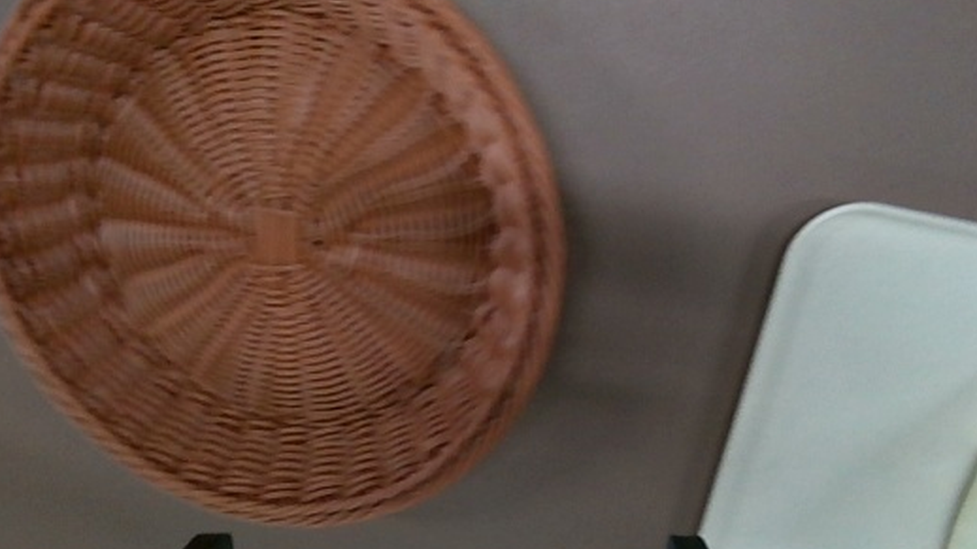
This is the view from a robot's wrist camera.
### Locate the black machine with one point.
This photo doesn't show any black machine.

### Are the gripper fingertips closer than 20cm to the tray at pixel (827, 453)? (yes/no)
No.

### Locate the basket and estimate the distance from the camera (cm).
(259, 227), 38cm

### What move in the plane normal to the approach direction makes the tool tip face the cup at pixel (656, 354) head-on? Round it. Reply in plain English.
The camera can't see the cup from here.

